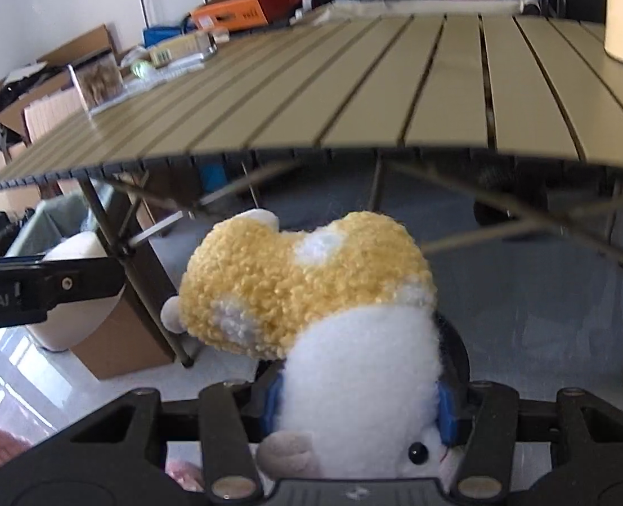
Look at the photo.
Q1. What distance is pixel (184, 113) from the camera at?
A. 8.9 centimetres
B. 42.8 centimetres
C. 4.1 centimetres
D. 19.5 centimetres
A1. B

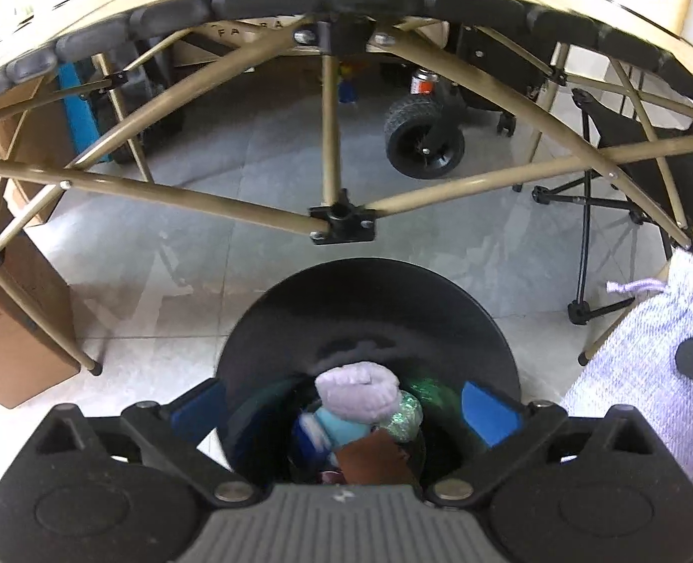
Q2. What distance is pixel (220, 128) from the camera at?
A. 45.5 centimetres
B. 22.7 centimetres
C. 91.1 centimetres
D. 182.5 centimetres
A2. C

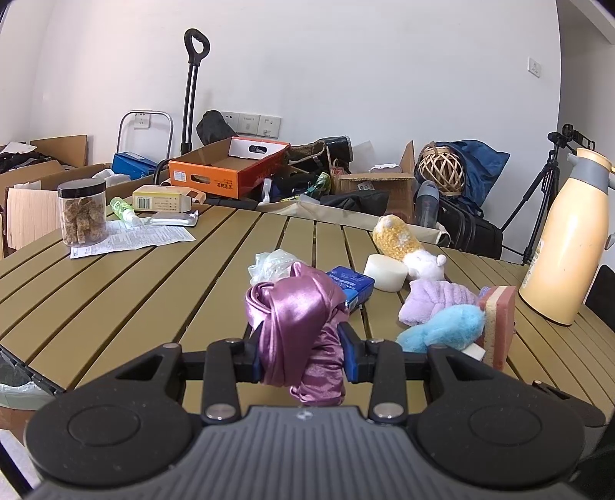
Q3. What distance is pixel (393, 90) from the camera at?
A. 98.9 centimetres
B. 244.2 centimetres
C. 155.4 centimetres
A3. A

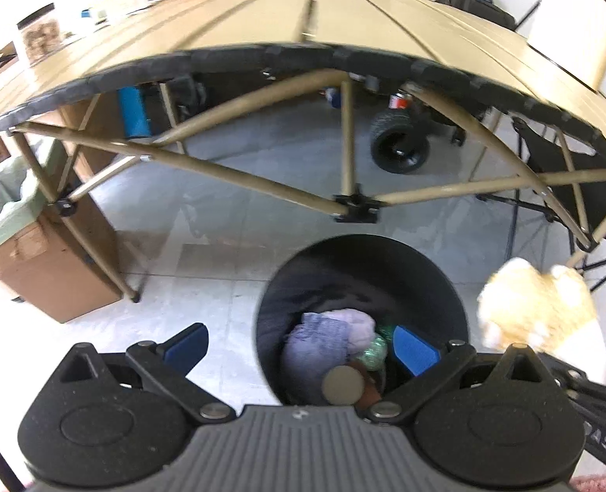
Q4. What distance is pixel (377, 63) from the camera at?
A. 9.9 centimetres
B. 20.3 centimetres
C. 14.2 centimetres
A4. A

